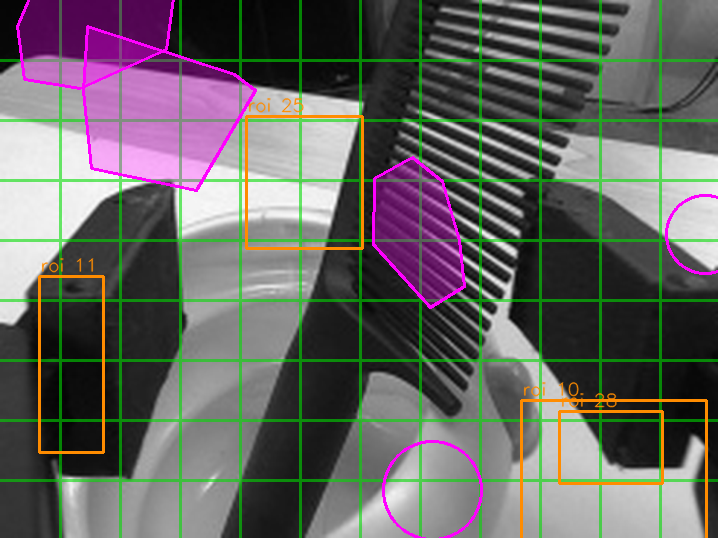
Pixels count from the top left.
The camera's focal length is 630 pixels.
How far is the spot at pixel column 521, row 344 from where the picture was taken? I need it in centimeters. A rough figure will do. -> 24
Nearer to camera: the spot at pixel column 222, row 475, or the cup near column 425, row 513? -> cup near column 425, row 513
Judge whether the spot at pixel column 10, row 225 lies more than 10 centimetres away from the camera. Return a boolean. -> True
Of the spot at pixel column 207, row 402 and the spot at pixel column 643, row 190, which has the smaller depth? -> spot at pixel column 207, row 402
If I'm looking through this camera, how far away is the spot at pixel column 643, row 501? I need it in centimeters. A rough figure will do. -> 19
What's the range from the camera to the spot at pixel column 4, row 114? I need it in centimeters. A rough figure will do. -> 44
